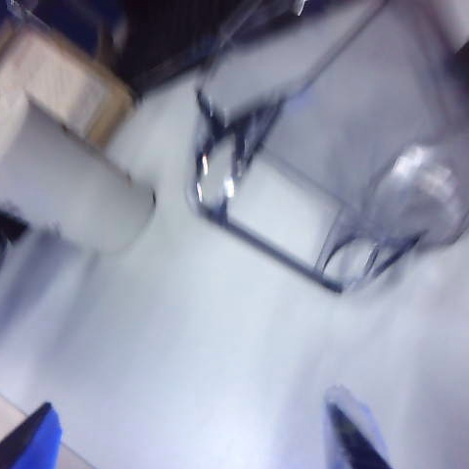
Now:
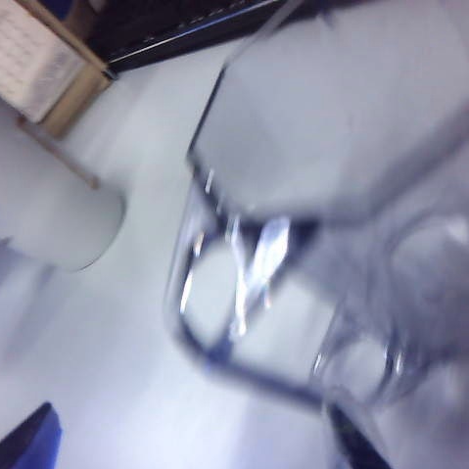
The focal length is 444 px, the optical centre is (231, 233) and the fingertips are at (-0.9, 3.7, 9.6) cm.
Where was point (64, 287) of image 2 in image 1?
[108, 271]
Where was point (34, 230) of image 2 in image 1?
[81, 216]
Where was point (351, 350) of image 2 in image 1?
[346, 249]
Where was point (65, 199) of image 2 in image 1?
[104, 191]
